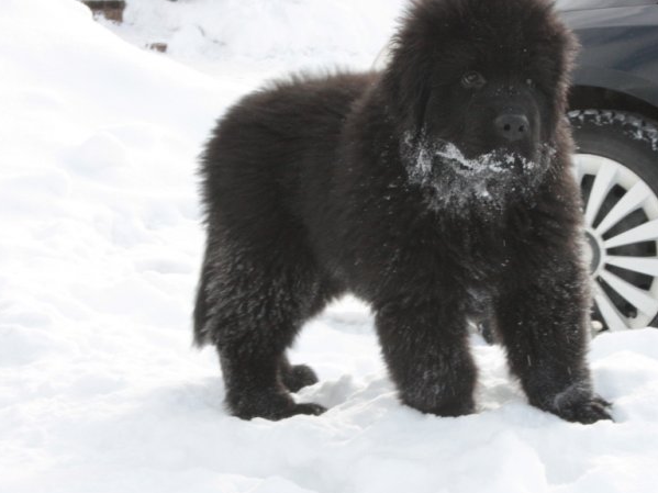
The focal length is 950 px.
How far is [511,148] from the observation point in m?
2.73

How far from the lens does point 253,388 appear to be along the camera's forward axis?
332 centimetres

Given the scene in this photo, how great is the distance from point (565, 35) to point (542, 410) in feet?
3.77

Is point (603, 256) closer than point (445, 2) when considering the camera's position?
No

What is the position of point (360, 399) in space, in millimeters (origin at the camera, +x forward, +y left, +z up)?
(3217, -108, -518)

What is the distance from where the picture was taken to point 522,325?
2972mm

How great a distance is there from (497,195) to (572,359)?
57 centimetres

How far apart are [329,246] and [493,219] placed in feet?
1.89

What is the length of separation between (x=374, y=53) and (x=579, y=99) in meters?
9.22

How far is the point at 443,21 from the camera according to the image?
9.30 feet

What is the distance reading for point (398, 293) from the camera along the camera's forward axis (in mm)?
2800

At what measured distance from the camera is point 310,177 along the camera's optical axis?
10.5 ft

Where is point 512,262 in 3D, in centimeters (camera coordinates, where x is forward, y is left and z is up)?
(285, -55, -5)

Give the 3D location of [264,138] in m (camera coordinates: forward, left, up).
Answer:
(3.36, 0.23, 0.38)

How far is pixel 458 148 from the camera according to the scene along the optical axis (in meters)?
2.80

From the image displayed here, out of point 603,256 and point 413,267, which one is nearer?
point 413,267

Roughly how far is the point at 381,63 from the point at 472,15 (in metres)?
1.02

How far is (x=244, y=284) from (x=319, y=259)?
0.28 m

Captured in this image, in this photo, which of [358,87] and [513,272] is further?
[358,87]

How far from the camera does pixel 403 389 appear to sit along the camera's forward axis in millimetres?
2872

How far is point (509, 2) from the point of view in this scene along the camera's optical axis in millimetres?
2793
